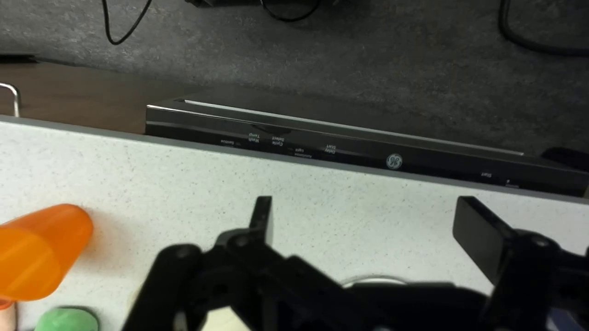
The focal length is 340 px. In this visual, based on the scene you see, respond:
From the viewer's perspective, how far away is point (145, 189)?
1.222 feet

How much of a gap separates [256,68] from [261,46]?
0.077m

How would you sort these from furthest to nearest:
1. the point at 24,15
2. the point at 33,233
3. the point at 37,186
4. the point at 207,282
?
the point at 24,15 > the point at 37,186 > the point at 33,233 > the point at 207,282

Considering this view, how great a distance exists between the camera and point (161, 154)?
0.363 metres

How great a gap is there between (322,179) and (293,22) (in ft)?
3.042

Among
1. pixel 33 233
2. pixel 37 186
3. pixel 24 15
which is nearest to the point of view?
pixel 33 233

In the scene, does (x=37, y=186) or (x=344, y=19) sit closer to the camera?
(x=37, y=186)

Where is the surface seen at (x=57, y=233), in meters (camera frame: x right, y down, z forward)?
(-0.226, 0.063, 0.319)

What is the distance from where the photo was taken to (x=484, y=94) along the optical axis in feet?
4.048

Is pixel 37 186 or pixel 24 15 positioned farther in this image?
pixel 24 15

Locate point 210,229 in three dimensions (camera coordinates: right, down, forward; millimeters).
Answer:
(-100, 72, 390)

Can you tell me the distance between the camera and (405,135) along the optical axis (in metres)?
0.531

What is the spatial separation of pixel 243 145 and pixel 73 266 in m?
0.244

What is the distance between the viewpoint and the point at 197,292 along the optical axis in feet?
0.342

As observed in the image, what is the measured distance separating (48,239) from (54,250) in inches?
0.45

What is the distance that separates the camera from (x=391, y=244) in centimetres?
40.6

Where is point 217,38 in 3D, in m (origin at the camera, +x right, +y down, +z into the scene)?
(-0.273, -0.442, 1.162)

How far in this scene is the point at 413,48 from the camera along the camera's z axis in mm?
1183

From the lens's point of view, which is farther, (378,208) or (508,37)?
(508,37)

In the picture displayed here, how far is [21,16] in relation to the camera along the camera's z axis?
1.129m

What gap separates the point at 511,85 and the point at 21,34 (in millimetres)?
1717

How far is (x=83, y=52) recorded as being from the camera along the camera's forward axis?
1165mm

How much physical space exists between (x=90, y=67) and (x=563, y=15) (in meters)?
1.645
